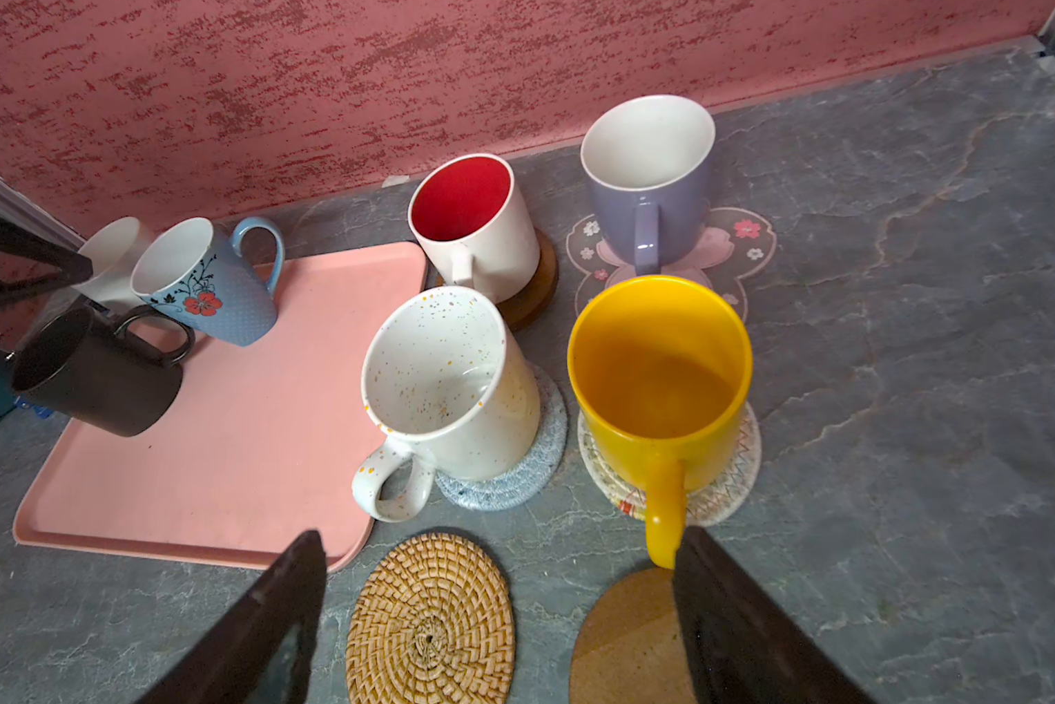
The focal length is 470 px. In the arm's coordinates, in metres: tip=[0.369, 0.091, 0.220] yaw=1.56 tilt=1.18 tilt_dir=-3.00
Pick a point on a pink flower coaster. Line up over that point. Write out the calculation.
Pink flower coaster: at (743, 241)
Where the gripper would land: (620, 641)
Error right in the image ~ 0.130 m
Error up in the image ~ 0.225 m
Image right, in the arm's axes = (cos(yaw), sin(yaw)) = (cos(1.56), sin(1.56)) = (0.011, 1.000)
Image up, in the arm's axes = (-sin(yaw), cos(yaw)) = (-1.000, 0.011)
Move = error right * image right + error up * image up = 0.130 * (0.011, 1.000) + 0.225 * (-1.000, 0.011) = (-0.224, 0.132) m
New position = tip + move = (0.369, 0.091) + (-0.224, 0.132) = (0.145, 0.223) m
Length of the move = sqrt((-0.224)**2 + 0.132**2) = 0.260 m
Lined up already (within 0.02 m)? 0.260 >= 0.02, so no
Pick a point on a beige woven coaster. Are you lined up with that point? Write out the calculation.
Beige woven coaster: at (728, 487)
Where the gripper would land: (620, 641)
Error right in the image ~ 0.071 m
Error up in the image ~ 0.065 m
Image right, in the arm's axes = (cos(yaw), sin(yaw)) = (cos(1.56), sin(1.56)) = (0.011, 1.000)
Image up, in the arm's axes = (-sin(yaw), cos(yaw)) = (-1.000, 0.011)
Move = error right * image right + error up * image up = 0.071 * (0.011, 1.000) + 0.065 * (-1.000, 0.011) = (-0.064, 0.072) m
New position = tip + move = (0.369, 0.091) + (-0.064, 0.072) = (0.305, 0.163) m
Length of the move = sqrt((-0.064)**2 + 0.072**2) = 0.096 m
Lined up (within 0.02 m)? 0.096 >= 0.02, so no
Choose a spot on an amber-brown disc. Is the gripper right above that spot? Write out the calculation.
Amber-brown disc: at (546, 281)
Where the gripper would land: (620, 641)
Error right in the image ~ -0.018 m
Error up in the image ~ 0.224 m
Image right, in the arm's axes = (cos(yaw), sin(yaw)) = (cos(1.56), sin(1.56)) = (0.011, 1.000)
Image up, in the arm's axes = (-sin(yaw), cos(yaw)) = (-1.000, 0.011)
Move = error right * image right + error up * image up = -0.018 * (0.011, 1.000) + 0.224 * (-1.000, 0.011) = (-0.224, -0.016) m
New position = tip + move = (0.369, 0.091) + (-0.224, -0.016) = (0.145, 0.075) m
Length of the move = sqrt((-0.224)**2 + (-0.016)**2) = 0.225 m
Lined up (within 0.02 m)? 0.225 >= 0.02, so no
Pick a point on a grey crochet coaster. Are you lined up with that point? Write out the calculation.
Grey crochet coaster: at (512, 487)
Where the gripper would land: (620, 641)
Error right in the image ~ -0.056 m
Error up in the image ~ 0.078 m
Image right, in the arm's axes = (cos(yaw), sin(yaw)) = (cos(1.56), sin(1.56)) = (0.011, 1.000)
Image up, in the arm's axes = (-sin(yaw), cos(yaw)) = (-1.000, 0.011)
Move = error right * image right + error up * image up = -0.056 * (0.011, 1.000) + 0.078 * (-1.000, 0.011) = (-0.079, -0.055) m
New position = tip + move = (0.369, 0.091) + (-0.079, -0.055) = (0.290, 0.036) m
Length of the move = sqrt((-0.079)**2 + (-0.055)**2) = 0.096 m
Lined up (within 0.02 m)? 0.096 >= 0.02, so no
